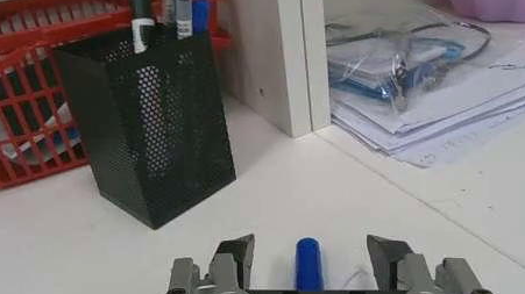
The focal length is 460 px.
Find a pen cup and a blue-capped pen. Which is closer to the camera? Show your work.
Pen cup: at (149, 127), depth ~ 26.3 cm
Blue-capped pen: at (306, 262), depth ~ 22.7 cm
Depths: 22.7 < 26.3
Closer to the camera: blue-capped pen
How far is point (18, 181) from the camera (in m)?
0.345
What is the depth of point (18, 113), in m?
0.314
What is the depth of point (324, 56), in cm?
35.8
